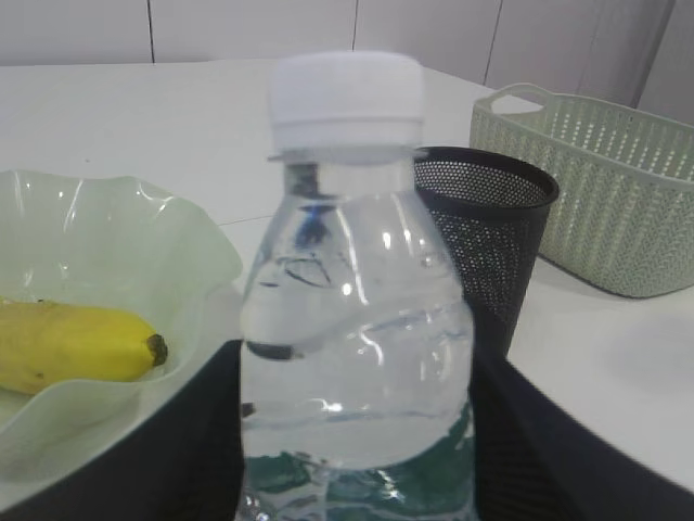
the surface at column 662, row 134 range from camera ... 0.452m
the surface at column 132, row 147 z-depth ... 0.526m
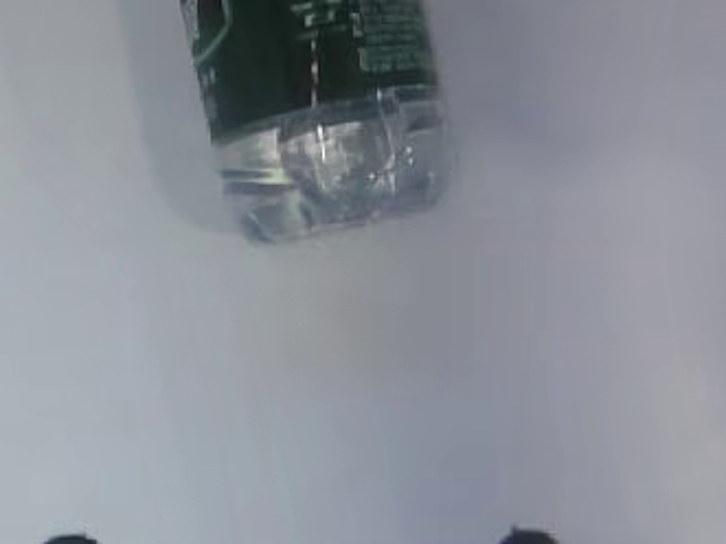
the surface at column 354, row 189 range from camera ... 0.259m
the surface at column 446, row 417 z-depth ... 0.315m
